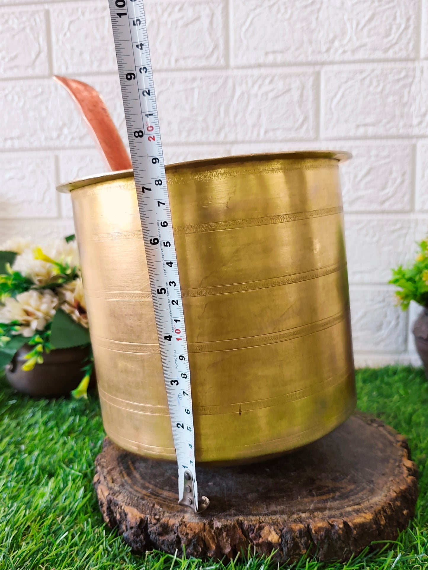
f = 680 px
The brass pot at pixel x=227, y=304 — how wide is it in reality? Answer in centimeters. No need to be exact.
approximately 17 cm
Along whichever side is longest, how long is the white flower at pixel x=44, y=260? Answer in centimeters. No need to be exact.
approximately 6 cm
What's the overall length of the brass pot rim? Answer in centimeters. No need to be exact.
approximately 16 cm
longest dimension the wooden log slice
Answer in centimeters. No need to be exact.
approximately 18 cm
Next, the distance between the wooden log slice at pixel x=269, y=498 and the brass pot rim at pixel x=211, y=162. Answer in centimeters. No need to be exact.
approximately 19 cm
